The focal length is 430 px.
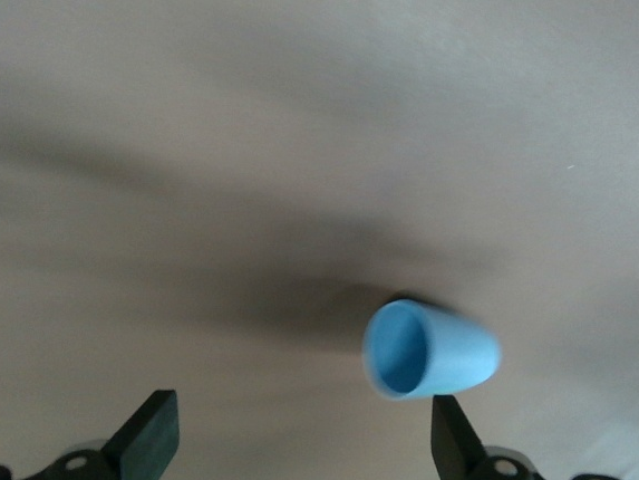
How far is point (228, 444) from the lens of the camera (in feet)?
1.353

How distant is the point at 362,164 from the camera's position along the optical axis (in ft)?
0.972

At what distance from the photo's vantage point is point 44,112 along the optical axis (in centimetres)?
22.7

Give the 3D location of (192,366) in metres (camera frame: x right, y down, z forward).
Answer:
(-0.102, 0.102, 0.347)

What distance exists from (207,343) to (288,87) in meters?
0.201

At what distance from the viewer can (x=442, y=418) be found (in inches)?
5.23

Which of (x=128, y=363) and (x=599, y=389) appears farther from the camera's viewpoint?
(x=599, y=389)

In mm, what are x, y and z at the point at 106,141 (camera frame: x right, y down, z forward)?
(-117, -54, 243)

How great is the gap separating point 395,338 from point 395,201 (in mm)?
122

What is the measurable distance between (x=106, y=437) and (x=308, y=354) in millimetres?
182

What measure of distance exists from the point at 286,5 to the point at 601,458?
0.757 metres

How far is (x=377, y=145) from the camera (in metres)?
0.292

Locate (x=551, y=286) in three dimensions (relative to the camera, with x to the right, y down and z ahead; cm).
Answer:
(23.7, 4.7, 43.0)

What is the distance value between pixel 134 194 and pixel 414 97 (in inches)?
7.30

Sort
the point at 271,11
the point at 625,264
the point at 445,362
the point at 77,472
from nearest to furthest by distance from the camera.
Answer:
1. the point at 77,472
2. the point at 271,11
3. the point at 445,362
4. the point at 625,264

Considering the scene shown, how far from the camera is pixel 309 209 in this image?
302 millimetres

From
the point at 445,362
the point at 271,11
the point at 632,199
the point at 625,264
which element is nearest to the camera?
the point at 271,11

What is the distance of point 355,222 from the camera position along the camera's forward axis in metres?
0.320

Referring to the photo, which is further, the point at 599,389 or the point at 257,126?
the point at 599,389

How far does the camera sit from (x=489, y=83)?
291 millimetres

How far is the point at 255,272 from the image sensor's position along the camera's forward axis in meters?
0.317

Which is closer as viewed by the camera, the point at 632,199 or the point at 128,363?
the point at 128,363

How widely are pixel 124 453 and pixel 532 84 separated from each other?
32.2 centimetres
